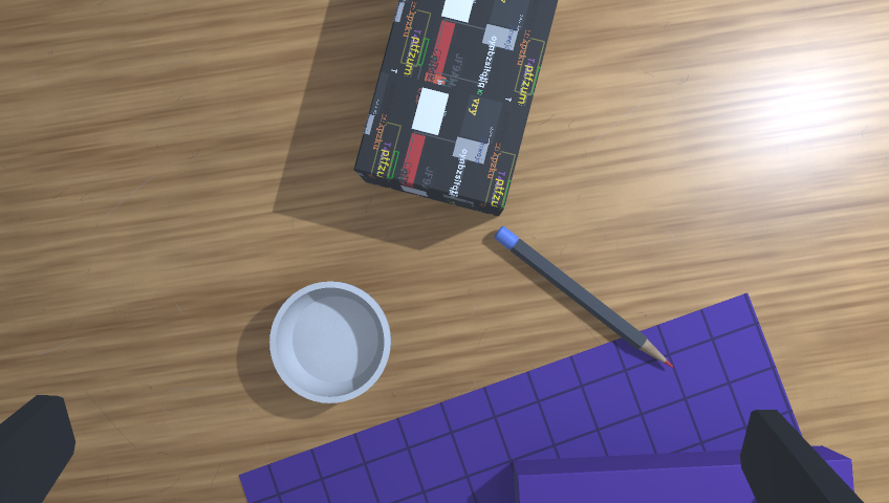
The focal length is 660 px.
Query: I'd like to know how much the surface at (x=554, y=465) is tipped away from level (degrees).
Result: 90
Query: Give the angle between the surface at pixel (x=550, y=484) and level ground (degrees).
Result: 0
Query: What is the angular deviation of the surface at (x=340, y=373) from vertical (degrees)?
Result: 90
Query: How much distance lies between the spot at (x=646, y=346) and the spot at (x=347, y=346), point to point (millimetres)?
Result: 156
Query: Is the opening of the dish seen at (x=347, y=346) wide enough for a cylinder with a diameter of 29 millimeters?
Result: yes
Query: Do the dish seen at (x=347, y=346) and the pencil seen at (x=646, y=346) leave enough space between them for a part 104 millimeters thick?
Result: no
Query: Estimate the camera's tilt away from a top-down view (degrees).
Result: 3
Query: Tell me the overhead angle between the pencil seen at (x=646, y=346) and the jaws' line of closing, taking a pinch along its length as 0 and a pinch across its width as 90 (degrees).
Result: 37
